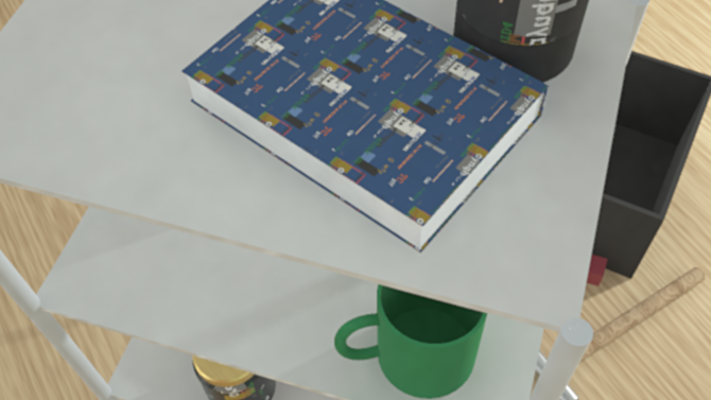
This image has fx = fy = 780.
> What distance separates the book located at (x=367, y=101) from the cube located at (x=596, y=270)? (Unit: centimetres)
81.2
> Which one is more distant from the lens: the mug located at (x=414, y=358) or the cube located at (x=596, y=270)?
cube
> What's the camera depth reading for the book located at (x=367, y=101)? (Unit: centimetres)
50.7
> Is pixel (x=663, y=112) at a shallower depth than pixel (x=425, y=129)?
No.
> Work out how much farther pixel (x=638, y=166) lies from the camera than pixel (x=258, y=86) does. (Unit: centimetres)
84.1
